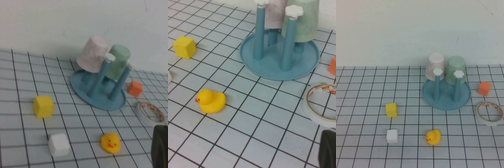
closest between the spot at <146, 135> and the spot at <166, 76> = The spot at <146, 135>.
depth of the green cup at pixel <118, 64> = 63.0 centimetres.
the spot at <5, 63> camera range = 65.1 centimetres.
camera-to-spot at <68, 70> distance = 73.8 centimetres.
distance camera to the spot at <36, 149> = 44.8 centimetres.
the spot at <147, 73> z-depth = 93.7 centimetres.
